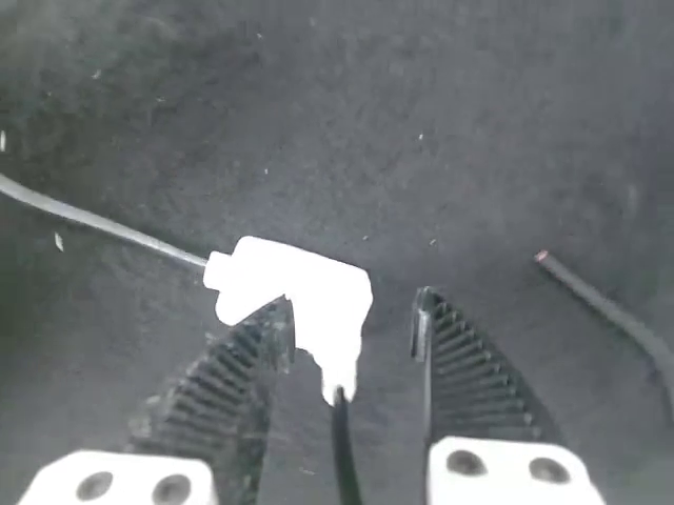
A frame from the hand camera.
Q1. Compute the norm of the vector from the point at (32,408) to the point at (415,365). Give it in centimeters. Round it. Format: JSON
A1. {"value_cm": 16}

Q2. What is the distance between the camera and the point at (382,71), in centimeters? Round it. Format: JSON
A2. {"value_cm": 15}

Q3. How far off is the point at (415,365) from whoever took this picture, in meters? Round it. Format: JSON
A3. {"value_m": 0.19}

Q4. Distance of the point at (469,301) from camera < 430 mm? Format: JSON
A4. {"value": true}

